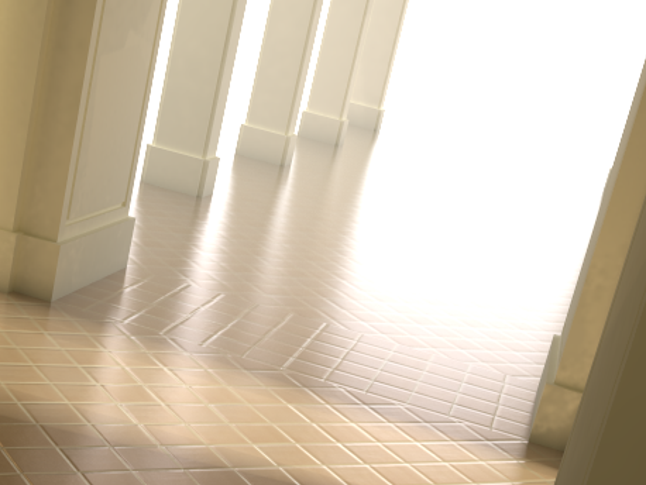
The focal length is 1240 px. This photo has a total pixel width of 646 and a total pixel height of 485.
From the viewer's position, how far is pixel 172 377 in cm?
785

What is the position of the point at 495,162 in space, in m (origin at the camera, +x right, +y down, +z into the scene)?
(3.38, -1.53, 24.55)

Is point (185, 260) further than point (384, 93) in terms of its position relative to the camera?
No

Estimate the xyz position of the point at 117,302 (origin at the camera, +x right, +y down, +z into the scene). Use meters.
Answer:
(-1.53, 0.45, 9.21)

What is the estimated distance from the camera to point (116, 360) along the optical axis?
7.92m

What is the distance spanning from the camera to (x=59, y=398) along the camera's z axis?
7042mm

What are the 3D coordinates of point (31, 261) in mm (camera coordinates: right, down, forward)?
(-2071, 140, 8814)

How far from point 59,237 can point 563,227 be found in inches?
426

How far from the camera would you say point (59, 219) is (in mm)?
8774

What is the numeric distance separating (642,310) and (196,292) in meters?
6.72

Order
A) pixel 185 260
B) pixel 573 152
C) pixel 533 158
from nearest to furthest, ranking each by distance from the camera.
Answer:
pixel 185 260, pixel 533 158, pixel 573 152

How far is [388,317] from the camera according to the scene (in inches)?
419

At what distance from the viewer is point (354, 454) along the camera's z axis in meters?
7.24

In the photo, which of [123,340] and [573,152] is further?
[573,152]

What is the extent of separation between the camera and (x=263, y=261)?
1162 cm

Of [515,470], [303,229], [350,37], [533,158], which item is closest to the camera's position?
[515,470]

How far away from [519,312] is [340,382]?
3.94m

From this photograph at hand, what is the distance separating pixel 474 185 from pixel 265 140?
4.37 m

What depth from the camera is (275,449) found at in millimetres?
7040

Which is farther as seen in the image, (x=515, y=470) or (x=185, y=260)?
(x=185, y=260)

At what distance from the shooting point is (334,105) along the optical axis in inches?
839

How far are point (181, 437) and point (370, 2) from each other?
594 inches

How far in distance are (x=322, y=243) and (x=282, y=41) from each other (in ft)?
17.0
